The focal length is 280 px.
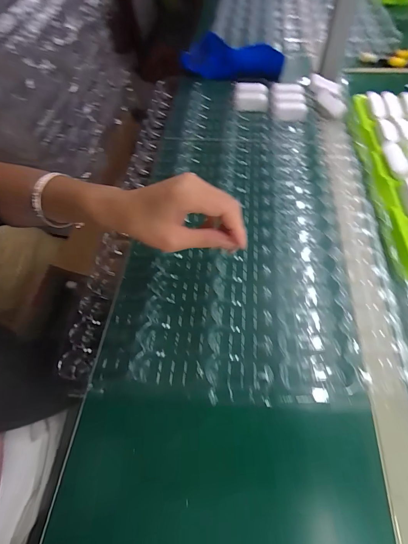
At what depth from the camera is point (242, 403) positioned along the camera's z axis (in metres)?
0.298

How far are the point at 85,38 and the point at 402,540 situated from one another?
3.828 feet

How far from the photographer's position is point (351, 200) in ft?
1.288

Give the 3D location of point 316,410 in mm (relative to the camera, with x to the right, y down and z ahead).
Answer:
(122, 143, 294)

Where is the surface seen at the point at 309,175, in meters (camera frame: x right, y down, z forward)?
(0.176, -0.160, 0.421)

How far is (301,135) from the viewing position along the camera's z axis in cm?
46.9

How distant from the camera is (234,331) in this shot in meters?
0.328

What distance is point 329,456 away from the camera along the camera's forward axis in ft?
0.927

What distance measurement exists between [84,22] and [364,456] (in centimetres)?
112.6

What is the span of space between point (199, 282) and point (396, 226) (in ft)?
0.902

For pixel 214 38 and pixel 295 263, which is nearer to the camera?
pixel 295 263

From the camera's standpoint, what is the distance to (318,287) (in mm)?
341

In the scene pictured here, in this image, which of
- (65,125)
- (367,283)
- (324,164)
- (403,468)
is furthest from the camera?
(65,125)

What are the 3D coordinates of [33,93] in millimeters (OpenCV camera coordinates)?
(-382, -416, 655)

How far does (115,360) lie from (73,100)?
784 mm

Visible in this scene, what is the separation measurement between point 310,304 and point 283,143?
30.3cm

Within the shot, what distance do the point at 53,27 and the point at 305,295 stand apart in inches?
34.43

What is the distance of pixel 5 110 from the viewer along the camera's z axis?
0.626 m

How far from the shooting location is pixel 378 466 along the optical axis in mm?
267

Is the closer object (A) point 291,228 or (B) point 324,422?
(B) point 324,422

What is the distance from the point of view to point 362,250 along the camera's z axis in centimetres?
35.3

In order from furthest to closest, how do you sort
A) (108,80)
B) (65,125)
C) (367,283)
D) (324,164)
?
(108,80), (65,125), (324,164), (367,283)

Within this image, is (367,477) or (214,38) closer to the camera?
(367,477)
